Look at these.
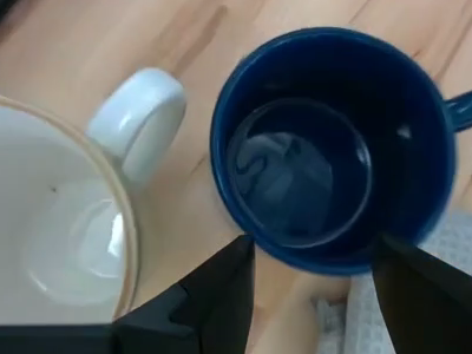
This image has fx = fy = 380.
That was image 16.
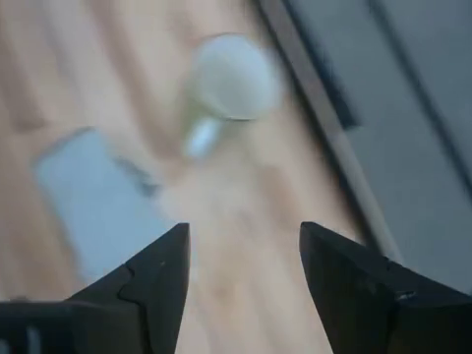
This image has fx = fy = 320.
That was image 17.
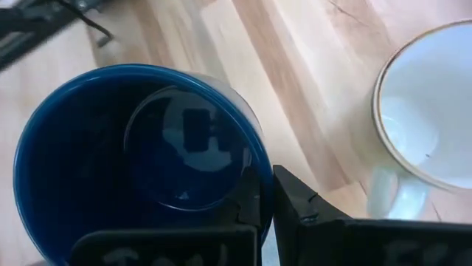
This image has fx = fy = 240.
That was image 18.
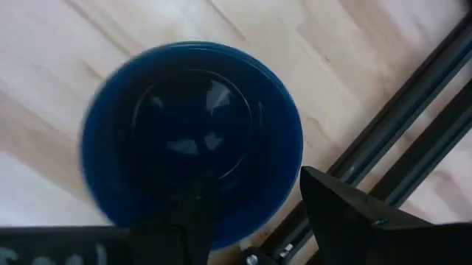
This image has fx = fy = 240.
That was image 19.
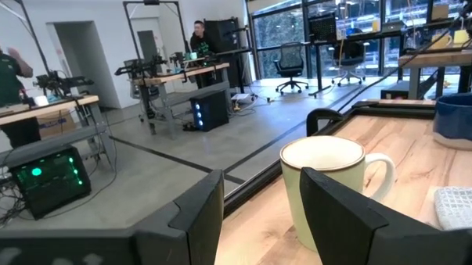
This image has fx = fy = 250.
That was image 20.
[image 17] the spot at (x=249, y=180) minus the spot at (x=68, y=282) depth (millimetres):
98
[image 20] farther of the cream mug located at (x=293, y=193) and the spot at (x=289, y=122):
spot at (x=289, y=122)
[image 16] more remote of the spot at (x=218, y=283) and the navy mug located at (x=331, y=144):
navy mug located at (x=331, y=144)
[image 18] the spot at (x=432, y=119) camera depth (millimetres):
229
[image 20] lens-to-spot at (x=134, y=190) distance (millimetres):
2221
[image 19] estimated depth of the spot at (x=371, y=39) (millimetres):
211
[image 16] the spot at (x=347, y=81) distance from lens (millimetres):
179
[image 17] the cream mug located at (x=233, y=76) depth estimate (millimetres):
318
